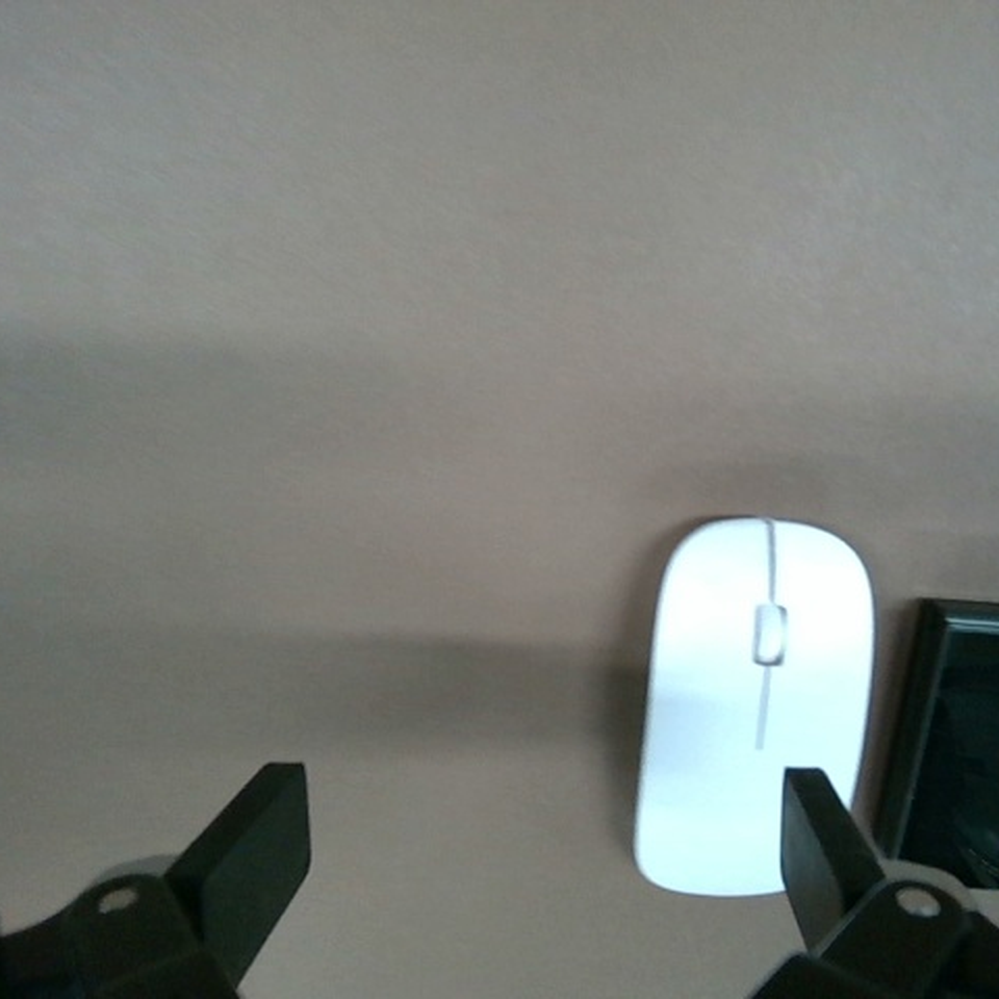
Q1. Is the width of the white mouse shorter than 0.03 meters?
A1. No

Q2. which way should the white mouse move sideways to be horizontally centered in the image? one word please.
A2. Left

